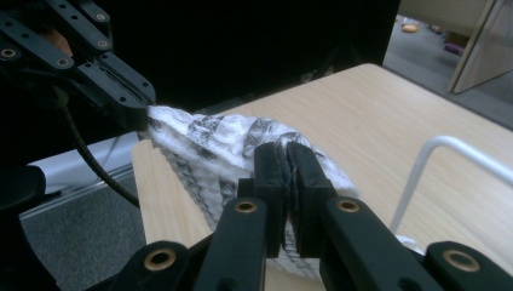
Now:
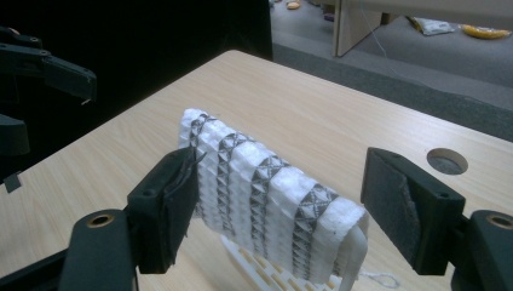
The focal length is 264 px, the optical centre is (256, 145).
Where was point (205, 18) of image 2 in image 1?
[324, 25]
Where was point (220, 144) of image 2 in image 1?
moved
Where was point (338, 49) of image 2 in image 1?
[456, 84]
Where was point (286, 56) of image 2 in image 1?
hidden
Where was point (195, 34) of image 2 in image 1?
[310, 38]
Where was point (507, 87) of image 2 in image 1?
out of view
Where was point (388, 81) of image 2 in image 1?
out of view
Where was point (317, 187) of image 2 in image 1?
moved
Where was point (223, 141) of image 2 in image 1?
moved
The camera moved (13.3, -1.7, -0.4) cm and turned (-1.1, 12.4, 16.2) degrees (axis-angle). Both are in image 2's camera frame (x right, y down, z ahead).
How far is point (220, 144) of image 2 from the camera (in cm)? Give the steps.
In image 1: it moved, so can't triangulate
Depth by eye ≈ 17.3 cm
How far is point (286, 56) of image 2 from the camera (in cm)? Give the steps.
In image 1: hidden, so can't triangulate
Depth by eye ≈ 186.3 cm
